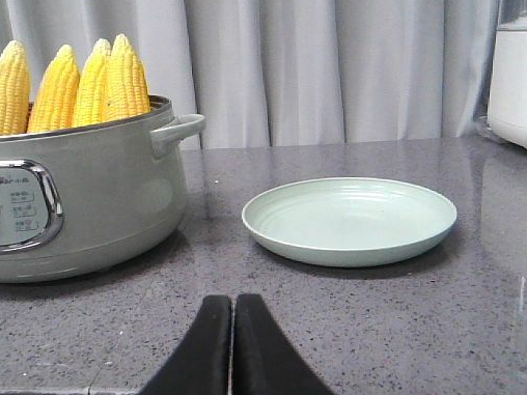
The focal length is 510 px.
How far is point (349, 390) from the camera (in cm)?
29.7
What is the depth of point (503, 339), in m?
0.329
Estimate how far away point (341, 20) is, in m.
0.824
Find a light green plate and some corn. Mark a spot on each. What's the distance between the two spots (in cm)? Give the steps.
Light green plate: at (330, 221), depth ≈ 52.2 cm
Corn: at (2, 111), depth ≈ 52.3 cm
Gap in the image plane ≈ 34.9 cm
Depth gap = 52.3 - 52.2 = 0.1 cm
Distance = √(gap in the image plane² + depth gap²) = √(34.9² + 0.1²) = 34.9 cm
